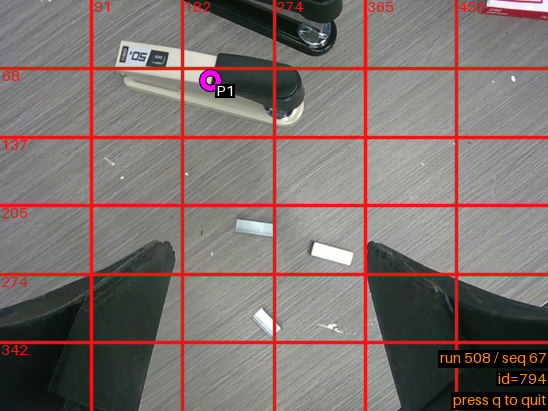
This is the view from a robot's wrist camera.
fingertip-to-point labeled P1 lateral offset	left by 42 millimeters
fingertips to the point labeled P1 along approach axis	143 millimeters
